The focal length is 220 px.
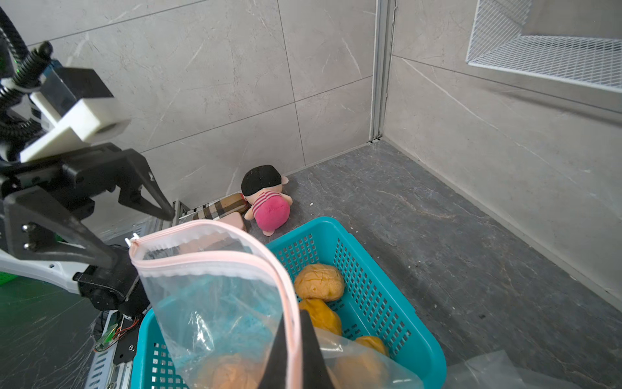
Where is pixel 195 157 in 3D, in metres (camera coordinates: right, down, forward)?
(-0.312, -0.105, 0.654)

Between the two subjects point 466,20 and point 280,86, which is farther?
point 280,86

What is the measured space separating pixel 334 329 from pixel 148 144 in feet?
2.048

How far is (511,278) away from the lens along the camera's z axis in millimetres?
375

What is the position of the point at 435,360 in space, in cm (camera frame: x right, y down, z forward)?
(14.6, 16.6, 23.3)

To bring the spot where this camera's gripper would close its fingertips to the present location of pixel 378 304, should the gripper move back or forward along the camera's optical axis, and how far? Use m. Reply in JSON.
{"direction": "forward", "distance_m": 0.224}

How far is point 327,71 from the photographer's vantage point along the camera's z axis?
63.4 cm

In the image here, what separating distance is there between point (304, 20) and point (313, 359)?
665mm

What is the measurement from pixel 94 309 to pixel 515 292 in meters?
0.825

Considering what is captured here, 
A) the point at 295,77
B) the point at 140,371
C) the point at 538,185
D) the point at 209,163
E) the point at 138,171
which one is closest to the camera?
the point at 138,171

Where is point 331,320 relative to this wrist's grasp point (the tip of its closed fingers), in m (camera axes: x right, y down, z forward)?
(0.048, 0.127, 0.235)

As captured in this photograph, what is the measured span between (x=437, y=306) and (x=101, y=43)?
81.0 cm

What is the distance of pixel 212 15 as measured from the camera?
489mm

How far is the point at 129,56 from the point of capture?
48.5 cm

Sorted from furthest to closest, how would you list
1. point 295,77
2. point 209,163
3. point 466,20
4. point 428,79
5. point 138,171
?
point 209,163 > point 295,77 > point 428,79 > point 466,20 > point 138,171

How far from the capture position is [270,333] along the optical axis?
0.426 feet

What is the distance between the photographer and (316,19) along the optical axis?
55.5 cm

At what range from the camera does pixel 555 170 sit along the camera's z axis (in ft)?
1.185

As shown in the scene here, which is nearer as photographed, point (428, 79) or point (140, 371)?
point (140, 371)

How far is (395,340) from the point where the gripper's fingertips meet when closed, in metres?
0.275

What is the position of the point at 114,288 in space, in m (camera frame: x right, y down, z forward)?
(-0.322, 0.152, 0.378)

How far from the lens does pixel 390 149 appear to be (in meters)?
0.688

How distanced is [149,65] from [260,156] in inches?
13.54

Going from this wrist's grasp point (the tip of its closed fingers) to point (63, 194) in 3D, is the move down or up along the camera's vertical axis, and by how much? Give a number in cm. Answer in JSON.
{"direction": "up", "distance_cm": 5.1}

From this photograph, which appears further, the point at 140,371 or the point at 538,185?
the point at 538,185

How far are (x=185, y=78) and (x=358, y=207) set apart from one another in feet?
1.717

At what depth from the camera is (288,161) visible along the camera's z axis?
76.0 centimetres
